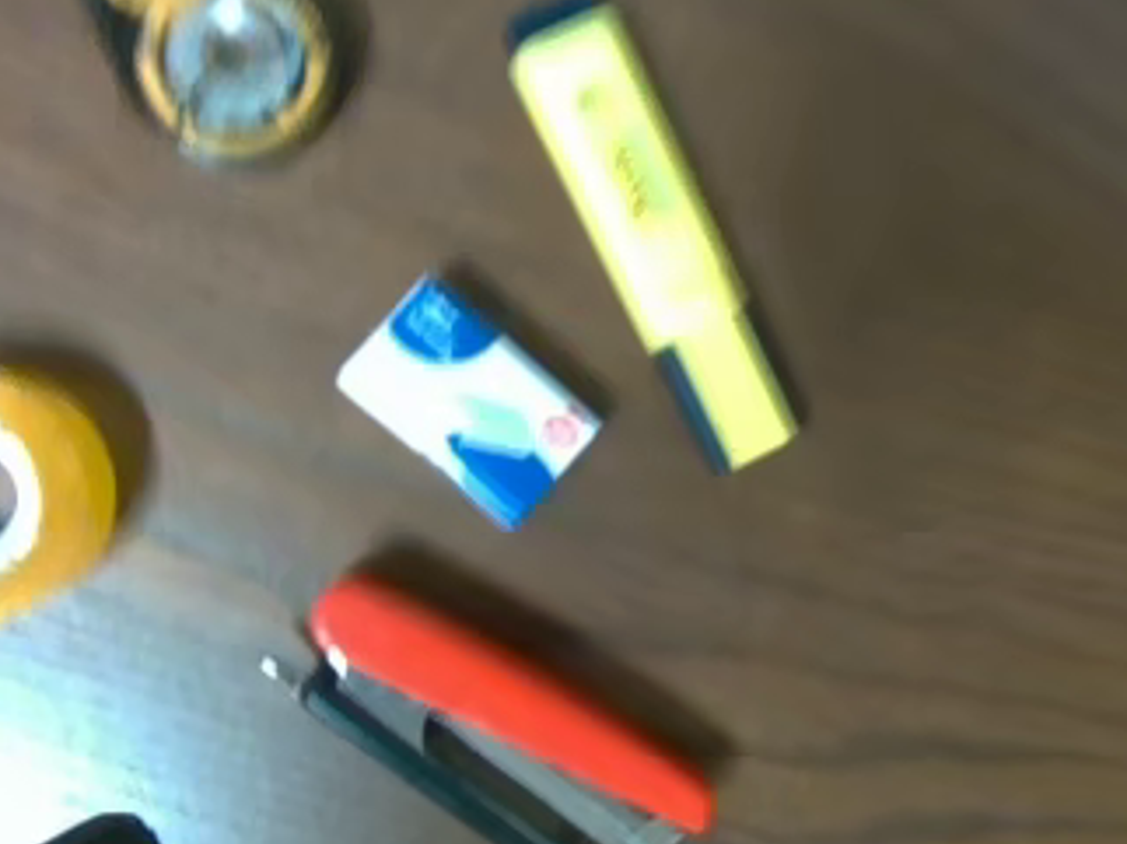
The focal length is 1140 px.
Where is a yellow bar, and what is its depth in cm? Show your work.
Location: (575, 68)
Edge pixels: (546, 7), (764, 454)
Size in pixels = sqrt((764 - 546)^2 + (454 - 7)^2) = 497 px
Physical size ≈ 11.4 cm
Distance = focal length * physical size / size in pixels = 1140 * 11.4 / 497 = 26.1 cm
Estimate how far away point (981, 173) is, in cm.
29.0
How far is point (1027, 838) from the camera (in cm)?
30.1
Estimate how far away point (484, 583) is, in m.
0.273
